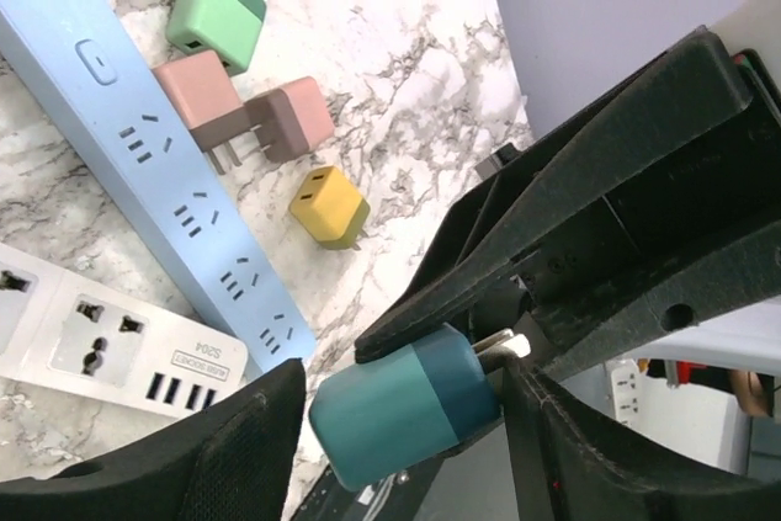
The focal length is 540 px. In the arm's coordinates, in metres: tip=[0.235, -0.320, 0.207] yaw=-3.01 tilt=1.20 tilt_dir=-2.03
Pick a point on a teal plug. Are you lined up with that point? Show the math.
Teal plug: pixel (408, 403)
Going straight down, the gripper lands at: (403, 368)
Gap right in the picture ≈ -0.013 m
Gap up in the picture ≈ -0.006 m
Picture right, in the arm's axes = (cos(yaw), sin(yaw)) = (cos(-3.01), sin(-3.01)) = (-0.991, -0.131)
Picture up, in the arm's axes = (-sin(yaw), cos(yaw)) = (0.131, -0.991)
Move = gap right · picture right + gap up · picture up = -0.013 · (-0.991, -0.131) + (-0.006) · (0.131, -0.991) = (0.012, 0.008) m
Target = tip + move = (0.235, -0.320) + (0.012, 0.008) = (0.247, -0.312) m
Length of the move = √(0.012² + 0.008²) = 0.014 m
Lined up (within 0.02 m)? 0.014 < 0.02, so yes
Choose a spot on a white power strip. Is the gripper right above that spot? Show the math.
White power strip: pixel (5, 317)
Going straight down, the gripper lands at: (403, 368)
Gap right in the picture ≈ -0.042 m
Gap up in the picture ≈ 0.014 m
Picture right, in the arm's axes = (cos(yaw), sin(yaw)) = (cos(-3.01), sin(-3.01)) = (-0.991, -0.131)
Picture up, in the arm's axes = (-sin(yaw), cos(yaw)) = (0.131, -0.991)
Move = gap right · picture right + gap up · picture up = -0.042 · (-0.991, -0.131) + 0.014 · (0.131, -0.991) = (0.043, -0.008) m
Target = tip + move = (0.235, -0.320) + (0.043, -0.008) = (0.278, -0.328) m
Length of the move = √(0.043² + (-0.008)²) = 0.044 m
Lined up (within 0.02 m)? 0.044 ≥ 0.02, so no
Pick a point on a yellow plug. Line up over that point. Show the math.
Yellow plug: pixel (328, 208)
Going straight down, the gripper lands at: (403, 368)
Gap right in the picture ≈ 0.137 m, after correcting for the viewing angle (in raw pixels, the point is left of the landing spot)
Gap up in the picture ≈ 0.084 m
Picture right, in the arm's axes = (cos(yaw), sin(yaw)) = (cos(-3.01), sin(-3.01)) = (-0.991, -0.131)
Picture up, in the arm's axes = (-sin(yaw), cos(yaw)) = (0.131, -0.991)
Move = gap right · picture right + gap up · picture up = 0.137 · (-0.991, -0.131) + 0.084 · (0.131, -0.991) = (-0.125, -0.101) m
Target = tip + move = (0.235, -0.320) + (-0.125, -0.101) = (0.110, -0.421) m
Length of the move = √((-0.125)² + (-0.101)²) = 0.161 m
Already lined up (within 0.02 m)? 0.161 ≥ 0.02, so no
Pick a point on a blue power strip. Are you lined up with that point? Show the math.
Blue power strip: pixel (67, 48)
Going straight down, the gripper lands at: (403, 368)
Gap right in the picture ≈ -0.022 m
Gap up in the picture ≈ 0.127 m
Picture right, in the arm's axes = (cos(yaw), sin(yaw)) = (cos(-3.01), sin(-3.01)) = (-0.991, -0.131)
Picture up, in the arm's axes = (-sin(yaw), cos(yaw)) = (0.131, -0.991)
Move = gap right · picture right + gap up · picture up = -0.022 · (-0.991, -0.131) + 0.127 · (0.131, -0.991) = (0.038, -0.123) m
Target = tip + move = (0.235, -0.320) + (0.038, -0.123) = (0.273, -0.443) m
Length of the move = √(0.038² + (-0.123)²) = 0.129 m
Lined up (within 0.02 m)? 0.129 ≥ 0.02, so no
